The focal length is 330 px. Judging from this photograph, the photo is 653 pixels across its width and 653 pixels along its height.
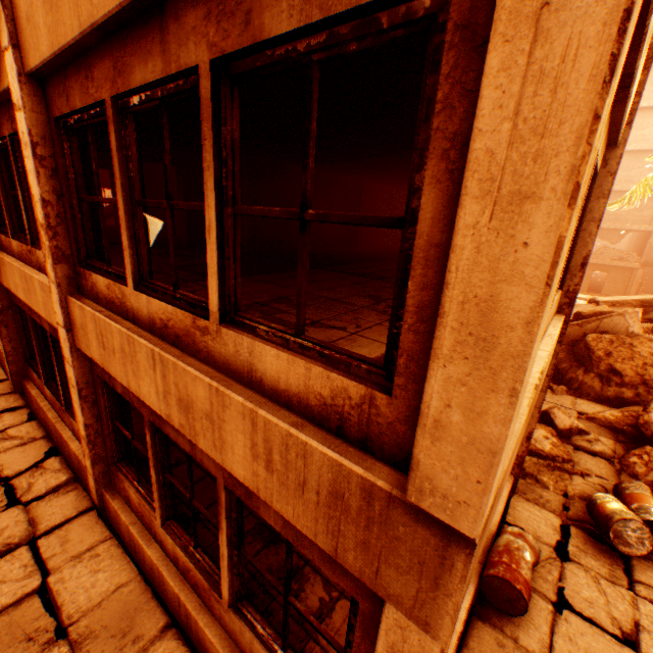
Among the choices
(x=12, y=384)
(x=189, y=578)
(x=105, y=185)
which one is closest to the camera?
(x=189, y=578)

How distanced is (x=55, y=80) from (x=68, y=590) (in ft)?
19.0

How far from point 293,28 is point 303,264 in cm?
106

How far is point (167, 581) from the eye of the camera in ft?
13.0

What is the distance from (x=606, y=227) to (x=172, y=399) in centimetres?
3827

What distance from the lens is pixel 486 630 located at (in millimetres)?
3943

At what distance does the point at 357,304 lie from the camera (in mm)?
4965

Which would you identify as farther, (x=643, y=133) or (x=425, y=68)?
(x=643, y=133)

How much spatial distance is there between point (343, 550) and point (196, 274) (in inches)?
220

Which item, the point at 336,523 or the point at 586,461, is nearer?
the point at 336,523

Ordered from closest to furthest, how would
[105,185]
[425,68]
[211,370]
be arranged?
[425,68] → [211,370] → [105,185]

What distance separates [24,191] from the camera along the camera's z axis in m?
4.96

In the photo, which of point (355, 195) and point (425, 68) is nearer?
point (425, 68)

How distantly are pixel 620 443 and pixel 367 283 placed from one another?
7.10 metres

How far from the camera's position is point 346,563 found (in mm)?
1806

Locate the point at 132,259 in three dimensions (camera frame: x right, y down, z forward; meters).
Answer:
(-1.81, -0.62, 3.04)

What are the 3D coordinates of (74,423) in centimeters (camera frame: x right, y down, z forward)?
(-458, 177, 595)

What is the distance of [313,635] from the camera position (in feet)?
11.4

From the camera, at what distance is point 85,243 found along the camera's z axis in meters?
3.90

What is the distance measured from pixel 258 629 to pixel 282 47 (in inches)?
178

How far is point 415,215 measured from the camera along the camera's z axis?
1.36m

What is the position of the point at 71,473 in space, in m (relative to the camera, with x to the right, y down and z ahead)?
(-4.43, 2.57, 5.69)

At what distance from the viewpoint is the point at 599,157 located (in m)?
3.74
